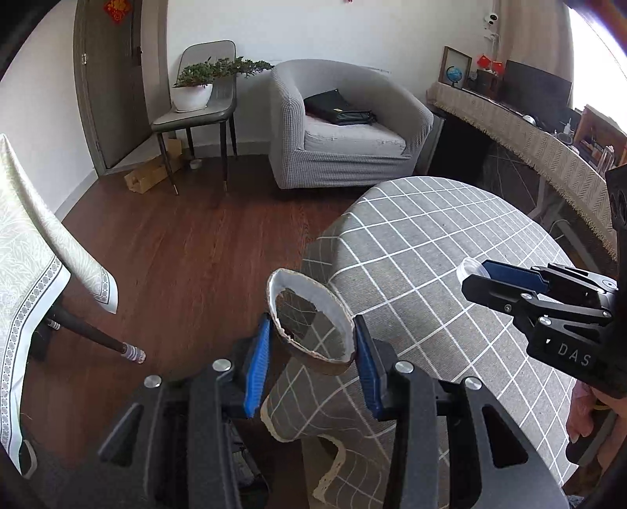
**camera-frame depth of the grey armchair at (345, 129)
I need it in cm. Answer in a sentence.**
Relative to the camera, the grey armchair at (345, 129) sits at a depth of 93.9cm.

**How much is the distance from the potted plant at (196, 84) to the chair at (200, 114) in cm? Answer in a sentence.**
A straight line from the potted plant at (196, 84) to the chair at (200, 114) would be 15.6cm long.

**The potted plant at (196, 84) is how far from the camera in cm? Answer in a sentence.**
The potted plant at (196, 84) is at a depth of 79.6cm.

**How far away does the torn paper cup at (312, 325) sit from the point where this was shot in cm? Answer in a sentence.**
The torn paper cup at (312, 325) has a depth from the camera of 18.7cm.

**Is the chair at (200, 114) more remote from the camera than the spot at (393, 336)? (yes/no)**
yes

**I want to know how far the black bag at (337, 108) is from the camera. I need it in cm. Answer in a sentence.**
The depth at the black bag at (337, 108) is 102.5cm.

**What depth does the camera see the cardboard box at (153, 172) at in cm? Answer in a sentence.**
The range from the camera to the cardboard box at (153, 172) is 116.9cm.

